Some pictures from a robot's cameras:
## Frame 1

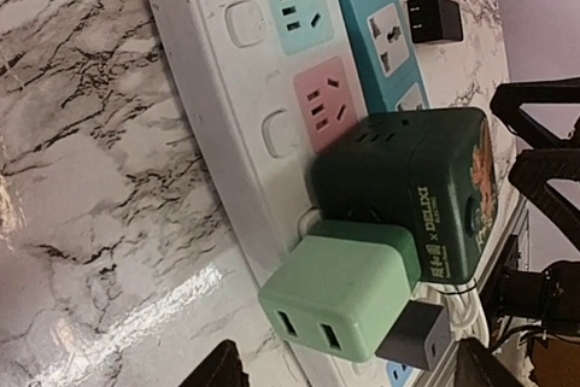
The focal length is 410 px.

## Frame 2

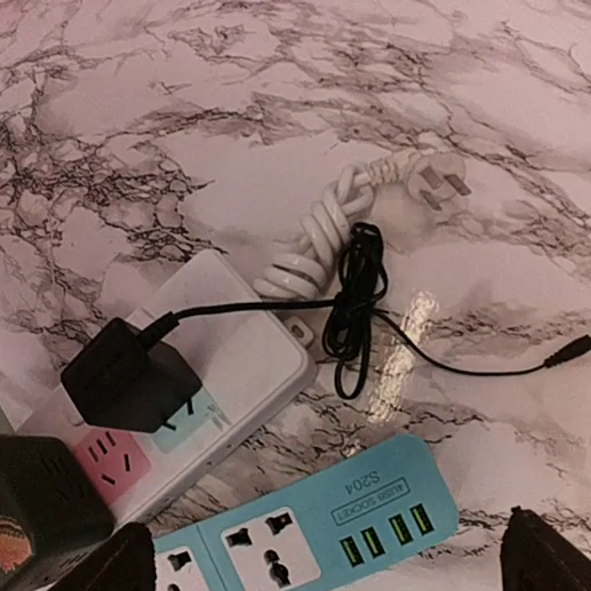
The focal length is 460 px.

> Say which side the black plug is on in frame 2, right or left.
left
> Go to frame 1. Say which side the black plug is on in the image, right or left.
right
